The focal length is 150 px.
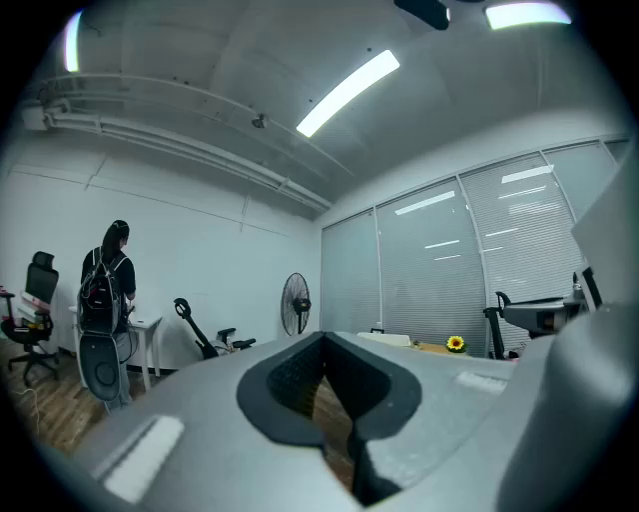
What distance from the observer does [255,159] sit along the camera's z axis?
79.07 inches

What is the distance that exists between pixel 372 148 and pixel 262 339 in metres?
3.298

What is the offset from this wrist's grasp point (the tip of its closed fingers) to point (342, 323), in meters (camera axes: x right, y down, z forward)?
(0.296, 0.856, 1.824)

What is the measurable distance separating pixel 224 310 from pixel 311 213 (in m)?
2.205

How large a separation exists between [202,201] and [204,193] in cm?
12.6

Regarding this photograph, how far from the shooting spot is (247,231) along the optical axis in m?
2.010

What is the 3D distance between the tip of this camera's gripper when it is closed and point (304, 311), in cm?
170.5

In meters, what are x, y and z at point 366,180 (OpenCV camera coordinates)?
(0.687, -1.127, 2.046)

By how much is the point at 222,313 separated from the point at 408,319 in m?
2.121

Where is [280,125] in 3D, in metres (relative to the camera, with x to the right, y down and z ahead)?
(-0.435, -1.411, 1.293)

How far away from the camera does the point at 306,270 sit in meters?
2.529

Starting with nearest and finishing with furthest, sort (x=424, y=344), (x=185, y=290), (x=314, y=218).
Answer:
(x=424, y=344) → (x=185, y=290) → (x=314, y=218)

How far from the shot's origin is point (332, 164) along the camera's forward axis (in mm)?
2531

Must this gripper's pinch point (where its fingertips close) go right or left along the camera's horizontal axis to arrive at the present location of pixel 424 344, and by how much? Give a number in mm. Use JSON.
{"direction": "right", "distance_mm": 828}

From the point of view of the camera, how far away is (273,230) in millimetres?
2288

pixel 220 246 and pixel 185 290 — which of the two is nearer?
pixel 185 290

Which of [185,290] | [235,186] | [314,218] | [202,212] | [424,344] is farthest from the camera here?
[314,218]

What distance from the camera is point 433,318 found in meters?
1.163

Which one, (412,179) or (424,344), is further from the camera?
(412,179)

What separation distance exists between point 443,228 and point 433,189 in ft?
1.530

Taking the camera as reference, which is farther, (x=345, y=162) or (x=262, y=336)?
(x=345, y=162)

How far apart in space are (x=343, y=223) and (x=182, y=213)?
223.8 centimetres

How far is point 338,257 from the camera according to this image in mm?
2226

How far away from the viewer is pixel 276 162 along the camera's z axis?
2244 millimetres

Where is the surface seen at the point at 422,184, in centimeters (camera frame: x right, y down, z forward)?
(114.4, -80.6, 140.4)

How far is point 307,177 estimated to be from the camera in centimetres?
263.2

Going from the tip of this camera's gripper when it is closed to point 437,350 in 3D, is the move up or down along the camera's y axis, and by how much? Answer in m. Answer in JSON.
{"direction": "down", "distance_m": 0.601}
